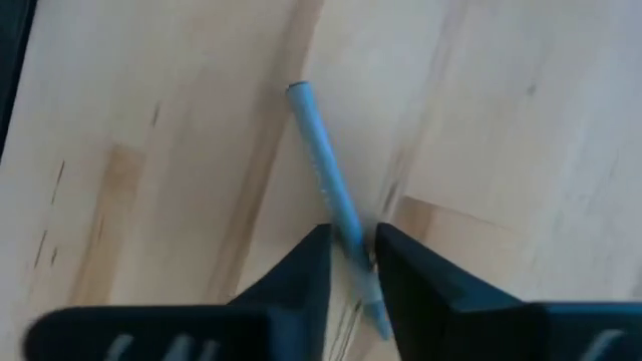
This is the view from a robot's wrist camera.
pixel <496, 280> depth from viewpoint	3.9 inches
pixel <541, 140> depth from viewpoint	3.8 inches
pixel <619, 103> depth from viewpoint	3.7 inches
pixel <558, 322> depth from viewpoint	1.4 inches
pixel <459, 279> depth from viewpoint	2.7 inches
